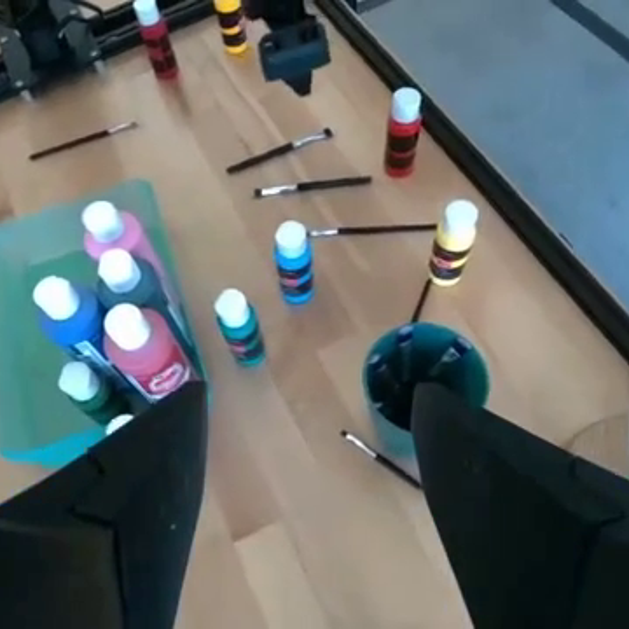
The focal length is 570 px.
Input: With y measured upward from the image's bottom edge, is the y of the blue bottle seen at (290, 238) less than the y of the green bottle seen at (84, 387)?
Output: no
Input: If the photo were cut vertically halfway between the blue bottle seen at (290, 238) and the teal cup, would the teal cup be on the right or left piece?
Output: right
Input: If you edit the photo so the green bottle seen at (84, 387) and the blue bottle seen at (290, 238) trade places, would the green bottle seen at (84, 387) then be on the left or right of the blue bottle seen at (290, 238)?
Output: right
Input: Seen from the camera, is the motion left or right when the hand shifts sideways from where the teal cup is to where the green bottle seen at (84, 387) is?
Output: left
